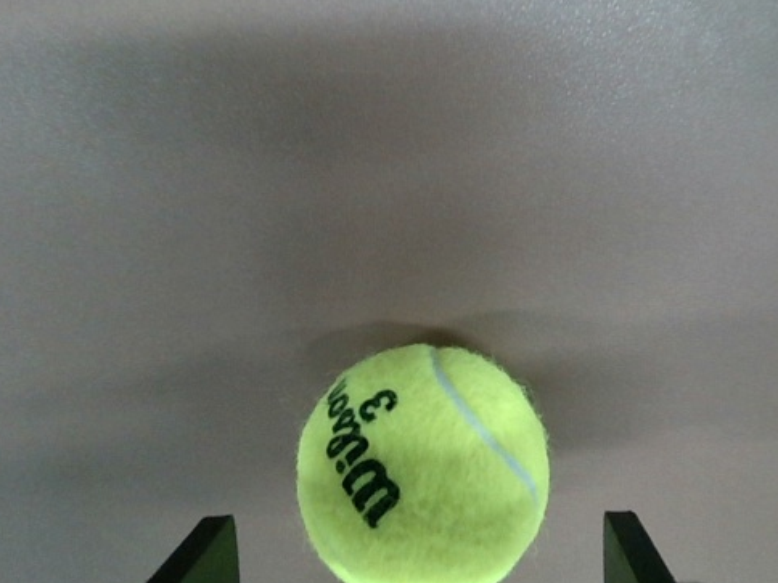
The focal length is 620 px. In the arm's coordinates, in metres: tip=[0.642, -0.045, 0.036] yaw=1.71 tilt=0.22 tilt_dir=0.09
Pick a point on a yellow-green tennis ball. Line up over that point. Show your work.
Yellow-green tennis ball: at (423, 474)
Spot straight below the gripper: (420, 524)
Error right in the image ≈ 0.003 m
Error up in the image ≈ 0.026 m
Image right, in the arm's axes = (cos(yaw), sin(yaw)) = (cos(1.71), sin(1.71)) = (-0.139, 0.990)
Image up, in the arm's axes = (-sin(yaw), cos(yaw)) = (-0.990, -0.139)
Move = error right · image right + error up · image up = 0.003 · (-0.139, 0.990) + 0.026 · (-0.990, -0.139) = (-0.026, -0.001) m
New position = tip + move = (0.642, -0.045) + (-0.026, -0.001) = (0.616, -0.046) m
Distance to move = √((-0.026)² + (-0.001)²) = 0.026 m
Lined up already (within 0.02 m)? 0.026 ≥ 0.02, so no
